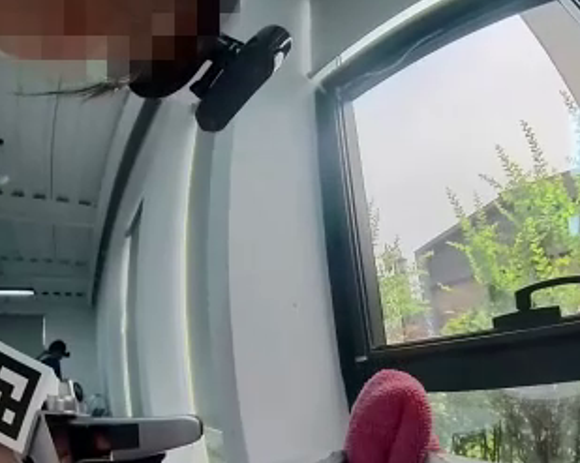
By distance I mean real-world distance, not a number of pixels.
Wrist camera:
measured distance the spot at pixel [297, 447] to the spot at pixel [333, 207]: 52cm
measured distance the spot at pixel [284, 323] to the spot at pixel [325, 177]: 39cm
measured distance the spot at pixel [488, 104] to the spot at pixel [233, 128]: 57cm
